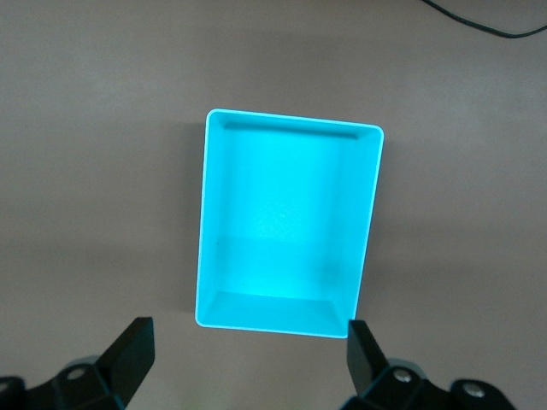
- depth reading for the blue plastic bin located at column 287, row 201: 55.9 centimeters.
